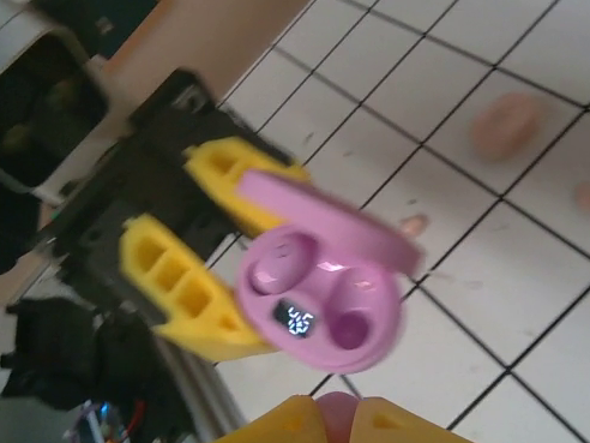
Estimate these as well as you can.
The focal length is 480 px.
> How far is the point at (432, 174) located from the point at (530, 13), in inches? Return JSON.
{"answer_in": 7.3}
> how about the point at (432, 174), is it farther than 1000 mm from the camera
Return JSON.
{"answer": false}
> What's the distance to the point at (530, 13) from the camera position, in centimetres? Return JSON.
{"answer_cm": 44.9}
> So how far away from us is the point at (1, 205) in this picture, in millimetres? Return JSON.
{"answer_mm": 253}
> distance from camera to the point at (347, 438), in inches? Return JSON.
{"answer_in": 3.0}
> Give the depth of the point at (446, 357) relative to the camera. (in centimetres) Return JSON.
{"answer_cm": 35.3}
